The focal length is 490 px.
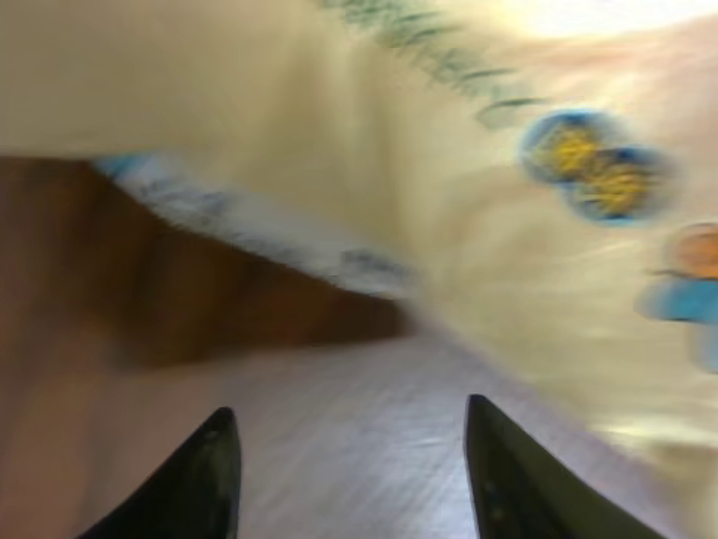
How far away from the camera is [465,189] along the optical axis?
3.26 inches

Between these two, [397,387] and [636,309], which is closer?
[636,309]

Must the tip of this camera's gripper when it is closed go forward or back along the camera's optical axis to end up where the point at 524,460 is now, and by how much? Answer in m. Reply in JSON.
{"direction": "back", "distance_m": 0.026}

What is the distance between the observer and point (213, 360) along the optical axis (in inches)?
4.42

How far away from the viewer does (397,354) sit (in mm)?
118

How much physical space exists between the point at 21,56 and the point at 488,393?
0.419 ft

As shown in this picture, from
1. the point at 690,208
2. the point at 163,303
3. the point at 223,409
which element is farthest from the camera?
the point at 163,303

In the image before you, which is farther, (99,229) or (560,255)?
(99,229)

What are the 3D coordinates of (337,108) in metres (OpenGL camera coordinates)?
(-0.004, 0.031, -0.093)

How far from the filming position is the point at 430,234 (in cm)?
8.7

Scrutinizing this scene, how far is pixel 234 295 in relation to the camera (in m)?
0.110

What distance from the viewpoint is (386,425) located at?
11.9 centimetres

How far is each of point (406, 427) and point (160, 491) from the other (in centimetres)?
7.0

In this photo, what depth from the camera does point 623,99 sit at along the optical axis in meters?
0.072

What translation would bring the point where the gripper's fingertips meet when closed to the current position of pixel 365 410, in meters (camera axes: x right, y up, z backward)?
(0.005, 0.000, -0.024)

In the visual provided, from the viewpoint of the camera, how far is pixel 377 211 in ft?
0.315

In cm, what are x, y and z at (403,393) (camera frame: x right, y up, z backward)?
(1.1, -3.0, -11.9)

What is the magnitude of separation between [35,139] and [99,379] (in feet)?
0.180

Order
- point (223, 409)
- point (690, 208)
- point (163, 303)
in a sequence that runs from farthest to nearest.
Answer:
point (163, 303), point (223, 409), point (690, 208)

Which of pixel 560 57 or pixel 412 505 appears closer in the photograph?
pixel 560 57

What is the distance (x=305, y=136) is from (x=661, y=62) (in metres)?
0.061

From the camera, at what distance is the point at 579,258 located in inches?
2.90

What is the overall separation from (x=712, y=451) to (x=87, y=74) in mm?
126

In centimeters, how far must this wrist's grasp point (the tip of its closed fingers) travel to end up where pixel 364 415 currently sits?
2.4

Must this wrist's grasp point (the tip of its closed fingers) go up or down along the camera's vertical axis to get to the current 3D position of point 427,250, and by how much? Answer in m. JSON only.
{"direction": "up", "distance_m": 0.038}

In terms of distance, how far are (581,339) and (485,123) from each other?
1.47 inches

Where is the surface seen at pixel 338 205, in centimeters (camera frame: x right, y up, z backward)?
(-0.4, 1.3, -10.0)
